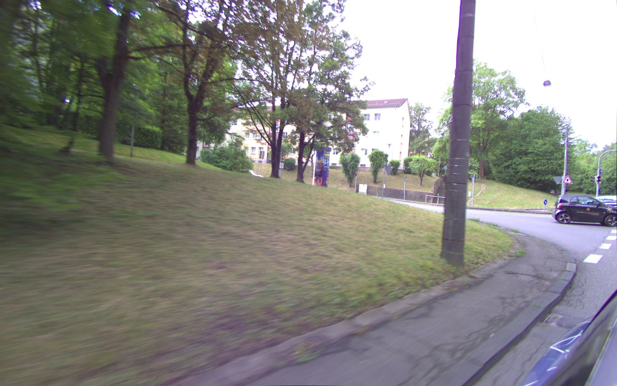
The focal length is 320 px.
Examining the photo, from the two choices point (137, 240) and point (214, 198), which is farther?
point (214, 198)

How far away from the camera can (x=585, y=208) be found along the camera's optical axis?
16.4m

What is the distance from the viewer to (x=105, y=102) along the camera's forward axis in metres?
9.28

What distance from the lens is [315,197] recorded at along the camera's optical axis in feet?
34.8

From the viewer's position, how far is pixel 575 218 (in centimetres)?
1673

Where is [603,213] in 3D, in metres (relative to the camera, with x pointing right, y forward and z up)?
(14.98, 16.00, -1.18)

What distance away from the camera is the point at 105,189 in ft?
21.5

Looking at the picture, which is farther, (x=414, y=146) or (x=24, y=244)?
(x=414, y=146)

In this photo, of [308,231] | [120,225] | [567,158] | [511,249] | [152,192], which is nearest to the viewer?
[120,225]

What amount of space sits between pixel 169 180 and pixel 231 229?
15.1 feet

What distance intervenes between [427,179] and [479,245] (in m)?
38.9

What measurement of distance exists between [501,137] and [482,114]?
40.4 ft

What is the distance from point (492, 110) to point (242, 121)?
55.0 metres

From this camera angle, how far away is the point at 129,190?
6804mm

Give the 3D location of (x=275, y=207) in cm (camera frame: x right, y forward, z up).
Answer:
(-66, 734, -41)

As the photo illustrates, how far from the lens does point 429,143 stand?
2822 inches

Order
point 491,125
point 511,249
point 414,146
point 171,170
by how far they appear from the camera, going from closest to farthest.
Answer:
point 511,249
point 171,170
point 491,125
point 414,146

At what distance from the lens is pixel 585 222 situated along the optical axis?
16889 millimetres

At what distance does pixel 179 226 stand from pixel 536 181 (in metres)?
61.0

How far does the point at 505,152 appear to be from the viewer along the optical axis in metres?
56.0

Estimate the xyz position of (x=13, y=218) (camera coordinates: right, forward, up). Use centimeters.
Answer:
(-380, 418, -36)

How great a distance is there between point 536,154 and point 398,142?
21.1 metres

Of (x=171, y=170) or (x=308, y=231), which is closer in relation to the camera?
(x=308, y=231)
